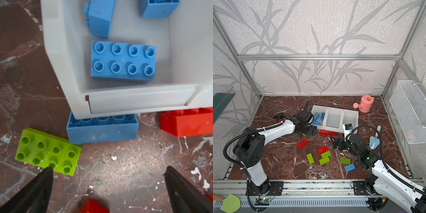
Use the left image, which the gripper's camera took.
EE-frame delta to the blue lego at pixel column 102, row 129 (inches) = left 0.2; up 0.8; forward 1.1
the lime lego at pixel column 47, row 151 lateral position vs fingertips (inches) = left 2.5
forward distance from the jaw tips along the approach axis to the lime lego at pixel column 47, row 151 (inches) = 1.3
